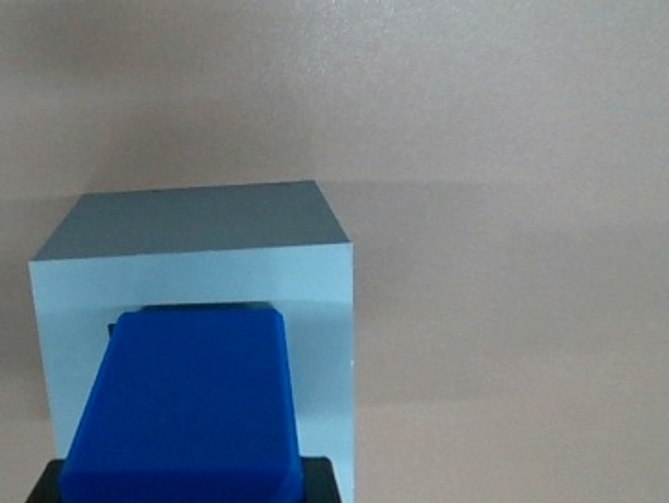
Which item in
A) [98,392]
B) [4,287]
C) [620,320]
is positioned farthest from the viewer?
[620,320]

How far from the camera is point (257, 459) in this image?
13.6 cm

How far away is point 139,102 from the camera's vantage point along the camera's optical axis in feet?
0.837

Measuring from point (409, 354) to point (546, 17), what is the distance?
0.460 ft

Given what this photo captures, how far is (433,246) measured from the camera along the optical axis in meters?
0.290

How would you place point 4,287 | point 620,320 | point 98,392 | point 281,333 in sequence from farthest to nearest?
point 620,320
point 4,287
point 281,333
point 98,392

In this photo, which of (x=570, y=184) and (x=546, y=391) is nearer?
(x=570, y=184)

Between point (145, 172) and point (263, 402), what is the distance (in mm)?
137

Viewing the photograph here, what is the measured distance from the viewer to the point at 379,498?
318 mm

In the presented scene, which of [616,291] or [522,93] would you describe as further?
[616,291]

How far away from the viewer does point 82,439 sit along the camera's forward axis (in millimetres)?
138

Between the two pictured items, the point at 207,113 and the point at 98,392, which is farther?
the point at 207,113

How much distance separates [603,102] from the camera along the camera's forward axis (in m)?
0.285

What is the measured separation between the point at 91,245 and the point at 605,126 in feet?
0.655

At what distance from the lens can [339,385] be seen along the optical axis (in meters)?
0.214

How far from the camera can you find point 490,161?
28.4cm

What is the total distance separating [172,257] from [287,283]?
33mm

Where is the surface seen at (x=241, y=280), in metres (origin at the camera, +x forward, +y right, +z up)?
(0.199, -0.027, -0.008)

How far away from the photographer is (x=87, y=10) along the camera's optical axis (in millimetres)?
243

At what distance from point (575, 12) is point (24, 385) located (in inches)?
10.16

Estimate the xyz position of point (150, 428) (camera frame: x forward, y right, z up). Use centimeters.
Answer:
(14.4, -3.8, -3.6)

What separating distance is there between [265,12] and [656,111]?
0.156m

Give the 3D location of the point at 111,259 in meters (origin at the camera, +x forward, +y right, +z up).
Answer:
(0.191, -0.062, -0.002)
